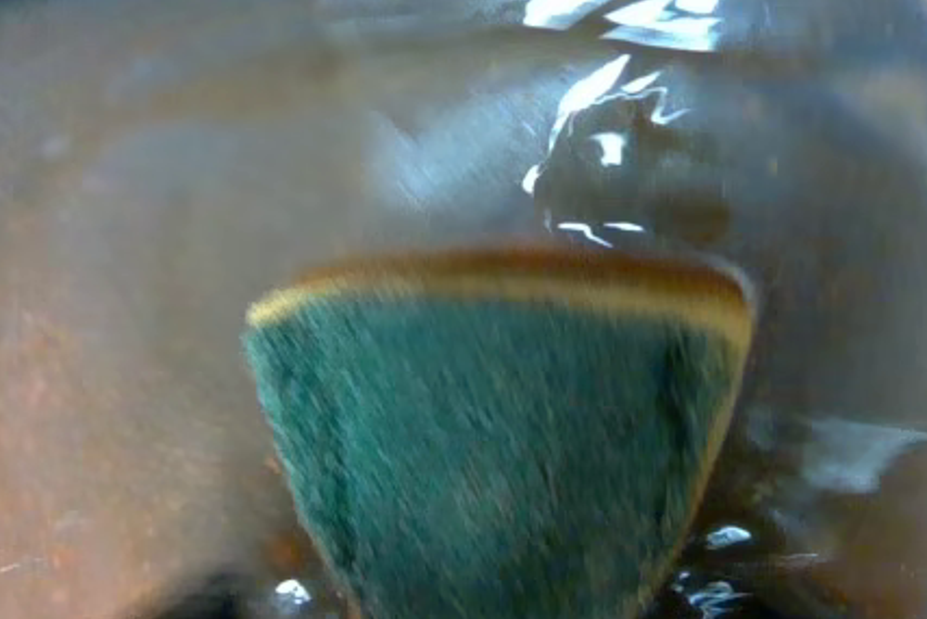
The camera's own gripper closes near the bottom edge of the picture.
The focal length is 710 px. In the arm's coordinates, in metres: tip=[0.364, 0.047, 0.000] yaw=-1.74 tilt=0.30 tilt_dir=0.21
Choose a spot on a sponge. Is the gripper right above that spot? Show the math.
Sponge: pixel (500, 500)
Where the gripper would land: (492, 598)
Gap right in the picture ≈ 0.001 m
Gap up in the picture ≈ 0.014 m
Picture right, in the arm's axes = (cos(yaw), sin(yaw)) = (cos(-1.74), sin(-1.74)) = (-0.168, -0.986)
Picture up, in the arm's axes = (-sin(yaw), cos(yaw)) = (0.986, -0.168)
Move = gap right × picture right + gap up × picture up = 0.001 × (-0.168, -0.986) + 0.014 × (0.986, -0.168) = (0.014, -0.003) m
New position = tip + move = (0.364, 0.047) + (0.014, -0.003) = (0.378, 0.044) m
Distance to move = √(0.014² + (-0.003)²) = 0.014 m
Lined up (within 0.02 m)? 0.014 < 0.02, so yes
